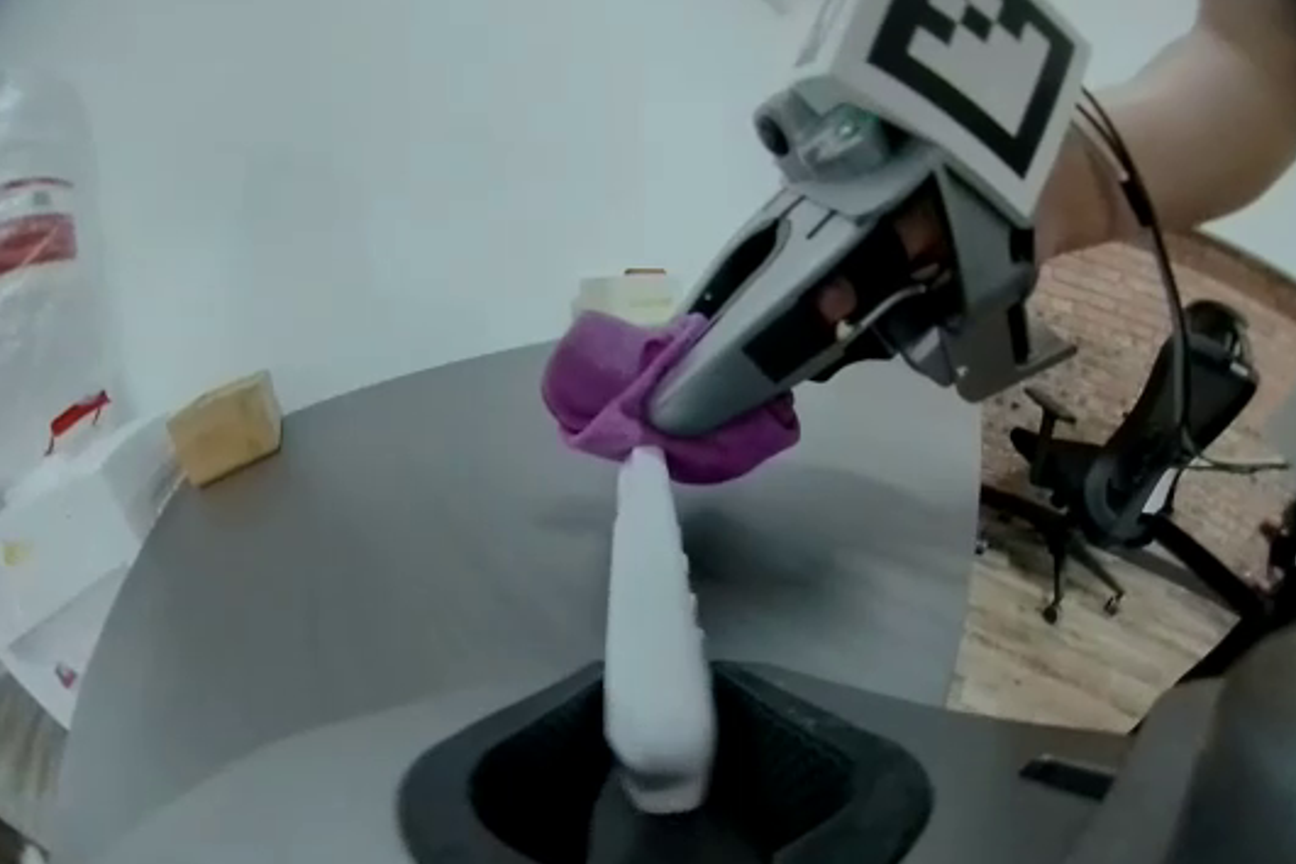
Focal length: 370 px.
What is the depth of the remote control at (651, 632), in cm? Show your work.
Physical size ≈ 2.5 cm
Edge pixels: (606, 632), (701, 632)
Apparent size = 701 − 606 = 95 px
Depth = focal length × physical size / apparent size = 370 × 2.5 / 95 = 9.7 cm
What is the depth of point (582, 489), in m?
0.220
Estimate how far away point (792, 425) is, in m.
0.154
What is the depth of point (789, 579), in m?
0.150
